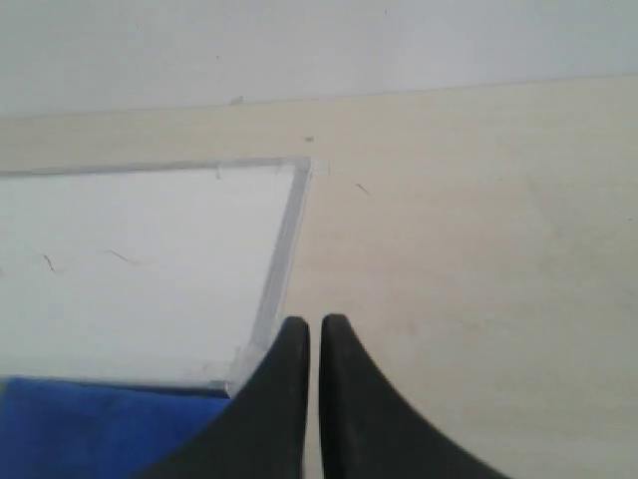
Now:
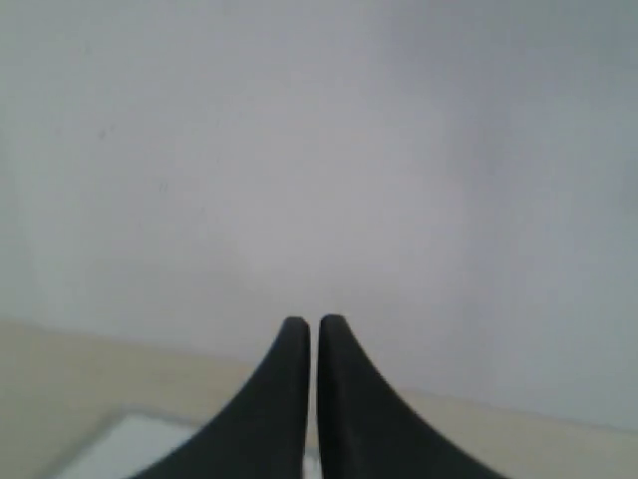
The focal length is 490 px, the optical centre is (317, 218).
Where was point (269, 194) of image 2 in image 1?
out of view
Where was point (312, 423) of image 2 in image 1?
on the gripper
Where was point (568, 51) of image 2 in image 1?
out of view
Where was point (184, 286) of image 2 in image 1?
[20, 22]
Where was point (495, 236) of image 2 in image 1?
out of view
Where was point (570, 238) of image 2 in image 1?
out of view
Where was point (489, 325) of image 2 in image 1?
out of view
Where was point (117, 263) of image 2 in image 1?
out of view
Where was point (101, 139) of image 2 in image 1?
out of view
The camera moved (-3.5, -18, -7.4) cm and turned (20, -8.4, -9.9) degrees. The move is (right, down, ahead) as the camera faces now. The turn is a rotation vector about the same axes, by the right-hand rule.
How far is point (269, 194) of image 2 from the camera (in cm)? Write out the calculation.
Match in image 1: out of view, so can't triangulate
Estimated depth ~ 71.9 cm
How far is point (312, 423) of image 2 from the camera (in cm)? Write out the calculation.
Match in image 1: it moves with the camera, so can't triangulate
Estimated depth ~ 10.8 cm
